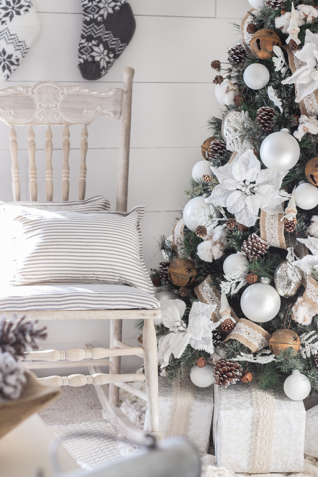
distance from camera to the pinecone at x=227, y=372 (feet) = 4.5
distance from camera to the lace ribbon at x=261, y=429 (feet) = 4.5
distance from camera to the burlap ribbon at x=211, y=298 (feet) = 5.0
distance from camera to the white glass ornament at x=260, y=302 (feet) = 4.5
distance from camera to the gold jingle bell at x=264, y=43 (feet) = 4.6
